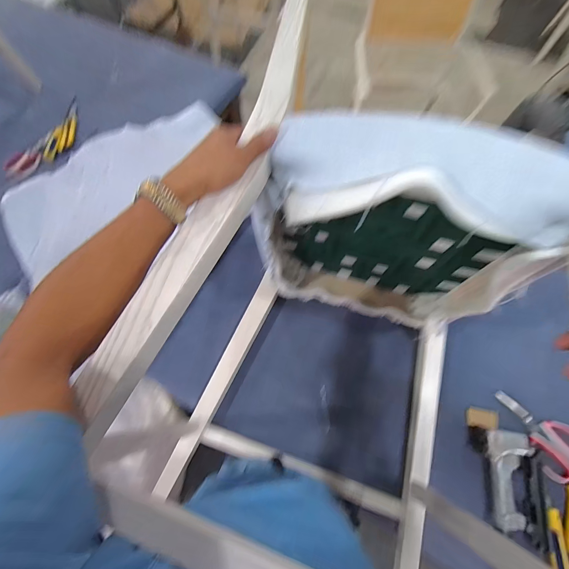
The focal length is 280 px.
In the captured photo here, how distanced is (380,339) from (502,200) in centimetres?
45.1

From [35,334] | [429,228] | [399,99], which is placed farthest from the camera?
[399,99]

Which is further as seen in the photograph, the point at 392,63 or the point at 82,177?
the point at 392,63

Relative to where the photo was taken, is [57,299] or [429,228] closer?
[57,299]

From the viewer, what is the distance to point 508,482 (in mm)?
568

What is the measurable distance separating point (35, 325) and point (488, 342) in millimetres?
903

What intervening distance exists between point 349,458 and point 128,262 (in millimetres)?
575

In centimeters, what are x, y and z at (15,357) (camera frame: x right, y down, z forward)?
(-23.0, 6.3, 24.1)

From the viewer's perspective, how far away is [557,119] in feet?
4.545

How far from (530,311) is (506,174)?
0.545 m

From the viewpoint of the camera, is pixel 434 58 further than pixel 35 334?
Yes

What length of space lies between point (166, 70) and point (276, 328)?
39.43 inches

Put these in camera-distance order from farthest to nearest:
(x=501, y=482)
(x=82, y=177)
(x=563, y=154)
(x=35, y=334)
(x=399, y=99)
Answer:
1. (x=399, y=99)
2. (x=82, y=177)
3. (x=501, y=482)
4. (x=563, y=154)
5. (x=35, y=334)

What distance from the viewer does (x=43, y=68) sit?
1.055 metres

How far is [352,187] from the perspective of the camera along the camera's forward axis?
1.046 ft

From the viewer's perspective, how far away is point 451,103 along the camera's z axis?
1677mm

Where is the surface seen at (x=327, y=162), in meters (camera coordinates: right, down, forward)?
(0.051, -0.144, 0.333)

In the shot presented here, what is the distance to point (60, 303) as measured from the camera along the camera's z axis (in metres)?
0.257

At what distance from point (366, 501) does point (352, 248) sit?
0.509m

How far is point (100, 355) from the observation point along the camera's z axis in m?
0.272

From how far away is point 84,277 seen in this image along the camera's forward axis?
0.269 m

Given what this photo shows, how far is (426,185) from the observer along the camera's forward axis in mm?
282

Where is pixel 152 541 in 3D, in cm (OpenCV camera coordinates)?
(-10.8, 21.0, 23.0)
